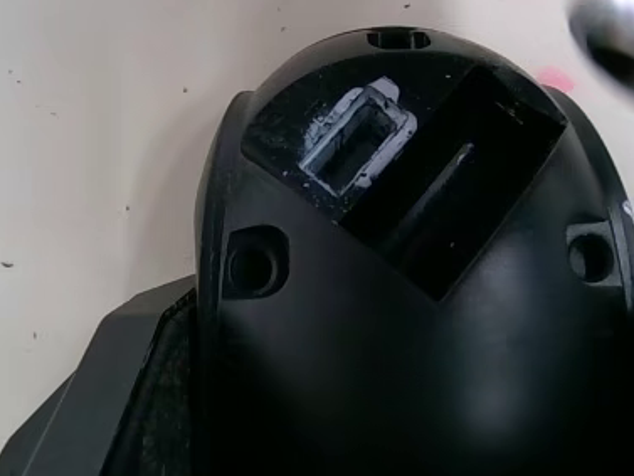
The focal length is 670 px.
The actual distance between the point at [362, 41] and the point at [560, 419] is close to 5.4cm.
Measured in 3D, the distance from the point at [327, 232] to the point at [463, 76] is 2.7cm.
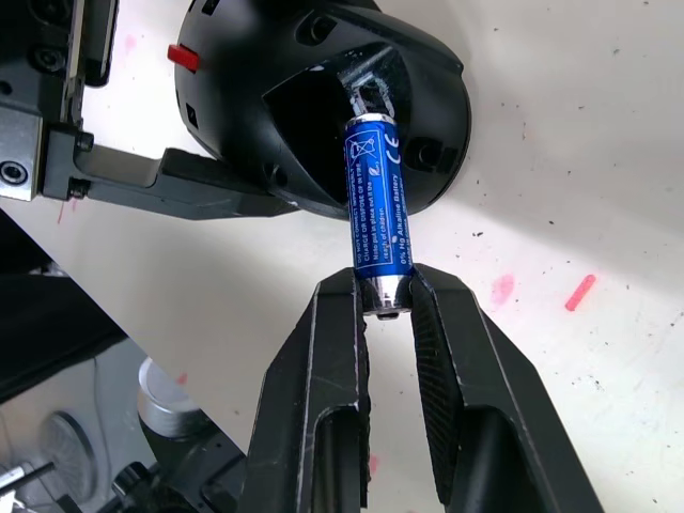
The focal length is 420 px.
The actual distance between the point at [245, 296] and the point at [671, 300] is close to 14.6cm.
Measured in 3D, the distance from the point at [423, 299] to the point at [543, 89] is 7.3cm.
